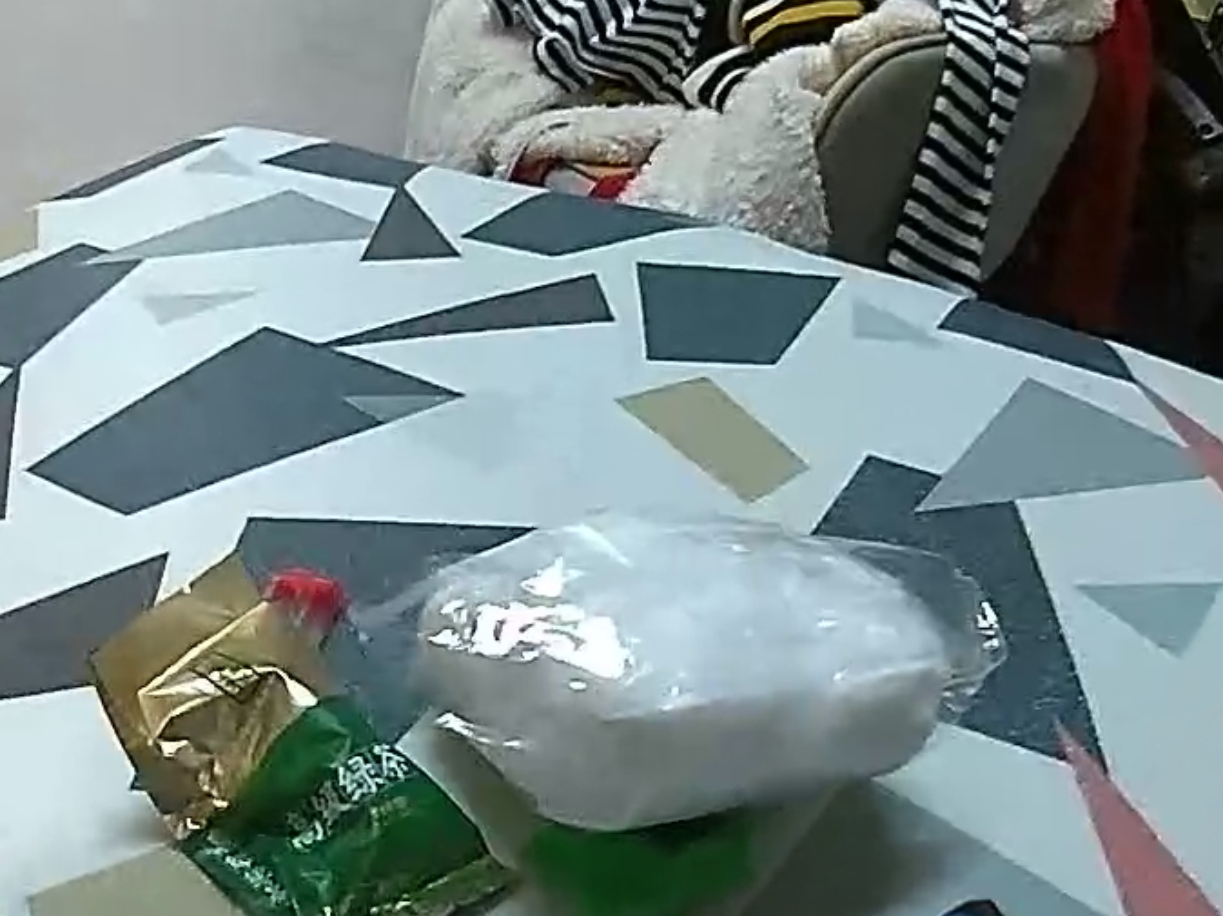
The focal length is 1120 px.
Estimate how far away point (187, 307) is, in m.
0.526
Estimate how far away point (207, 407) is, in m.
0.443
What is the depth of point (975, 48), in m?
0.668
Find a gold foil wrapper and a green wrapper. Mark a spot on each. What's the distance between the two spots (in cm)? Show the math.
Gold foil wrapper: pixel (207, 679), depth: about 26.2 cm
Green wrapper: pixel (340, 835), depth: about 24.9 cm
Difference across the image: about 4.8 cm
Depth difference = 26.2 - 24.9 = 1.3 cm
Total distance = sqrt(difference across the image^2 + depth difference^2) = sqrt(4.8^2 + 1.3^2) = 5.0 cm
